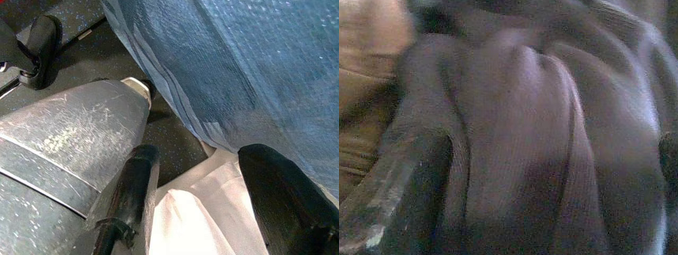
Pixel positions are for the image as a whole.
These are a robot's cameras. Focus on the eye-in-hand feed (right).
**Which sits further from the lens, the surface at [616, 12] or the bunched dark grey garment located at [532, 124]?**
The surface at [616, 12].

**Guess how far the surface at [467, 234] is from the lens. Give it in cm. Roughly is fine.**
9 centimetres.

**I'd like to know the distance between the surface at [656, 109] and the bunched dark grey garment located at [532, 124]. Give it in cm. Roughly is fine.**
6 centimetres.

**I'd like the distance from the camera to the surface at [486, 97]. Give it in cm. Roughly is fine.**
10 centimetres.

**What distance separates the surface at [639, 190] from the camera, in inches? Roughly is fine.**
4 inches.

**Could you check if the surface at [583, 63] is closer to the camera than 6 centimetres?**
No.

